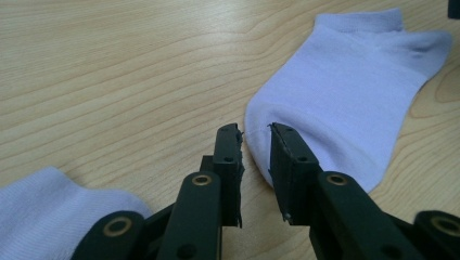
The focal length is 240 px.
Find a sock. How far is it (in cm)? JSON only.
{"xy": [339, 93], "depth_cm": 14.5}
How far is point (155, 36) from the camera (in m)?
0.170
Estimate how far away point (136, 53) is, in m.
0.159
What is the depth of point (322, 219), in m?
0.068
